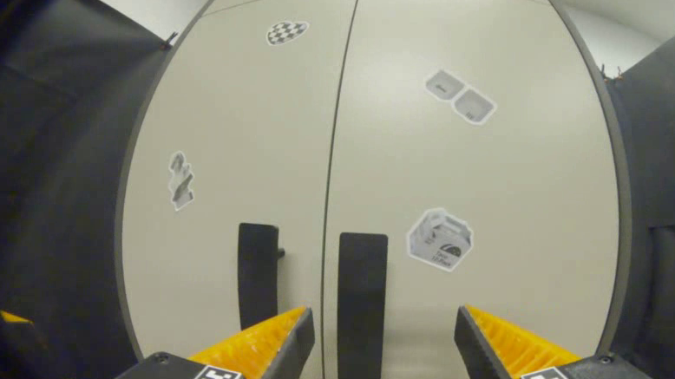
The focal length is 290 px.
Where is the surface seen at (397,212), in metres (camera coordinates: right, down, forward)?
(0.040, 0.018, 0.183)

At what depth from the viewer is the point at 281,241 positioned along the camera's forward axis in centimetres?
20.0

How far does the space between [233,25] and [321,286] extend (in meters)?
0.34

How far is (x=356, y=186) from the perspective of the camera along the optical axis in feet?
0.64

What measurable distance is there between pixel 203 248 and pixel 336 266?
12.2cm

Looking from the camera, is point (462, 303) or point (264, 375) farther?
point (462, 303)

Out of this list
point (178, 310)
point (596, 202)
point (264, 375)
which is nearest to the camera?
point (264, 375)

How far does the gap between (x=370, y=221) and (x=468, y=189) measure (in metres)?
0.07

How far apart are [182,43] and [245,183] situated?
0.815ft

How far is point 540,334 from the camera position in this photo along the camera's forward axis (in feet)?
0.45

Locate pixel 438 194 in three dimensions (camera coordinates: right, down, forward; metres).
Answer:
(0.068, 0.004, 0.178)

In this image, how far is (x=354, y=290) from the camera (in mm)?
152

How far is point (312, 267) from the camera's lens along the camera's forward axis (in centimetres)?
19.0

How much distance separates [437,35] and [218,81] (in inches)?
8.67

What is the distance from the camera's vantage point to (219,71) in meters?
0.26

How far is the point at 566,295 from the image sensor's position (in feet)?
0.45

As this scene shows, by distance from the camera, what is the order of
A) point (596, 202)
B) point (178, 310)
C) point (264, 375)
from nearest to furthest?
point (264, 375) → point (596, 202) → point (178, 310)

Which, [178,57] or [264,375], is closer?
[264,375]

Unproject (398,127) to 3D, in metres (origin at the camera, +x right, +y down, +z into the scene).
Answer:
(0.043, -0.052, 0.195)

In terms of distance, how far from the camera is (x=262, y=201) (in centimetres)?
21.1

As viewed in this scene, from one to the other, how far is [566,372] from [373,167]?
0.579 ft

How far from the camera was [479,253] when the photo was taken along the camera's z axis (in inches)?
6.44

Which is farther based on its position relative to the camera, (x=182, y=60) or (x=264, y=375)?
(x=182, y=60)
